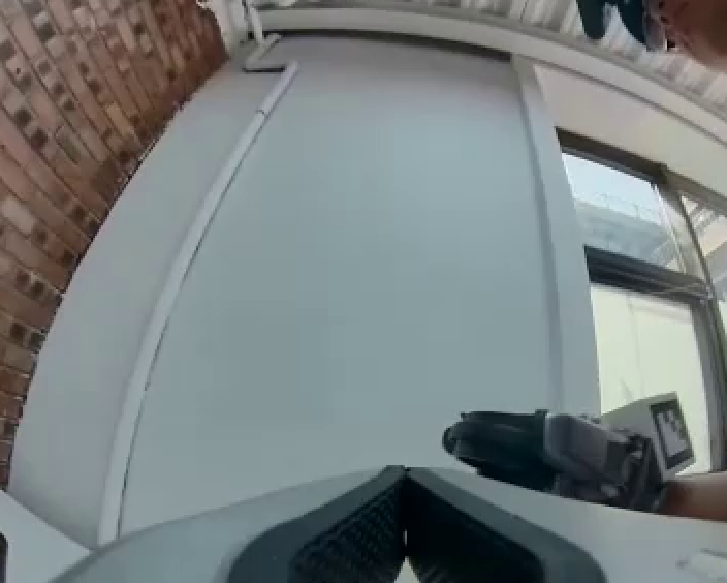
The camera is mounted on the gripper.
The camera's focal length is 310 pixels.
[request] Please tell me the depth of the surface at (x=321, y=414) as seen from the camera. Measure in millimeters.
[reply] I'd say 571 millimeters.
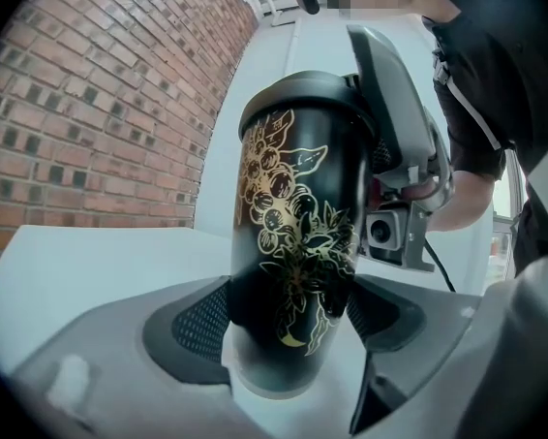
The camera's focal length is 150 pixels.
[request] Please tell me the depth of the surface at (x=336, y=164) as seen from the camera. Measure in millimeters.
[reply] I'd say 71 millimeters.
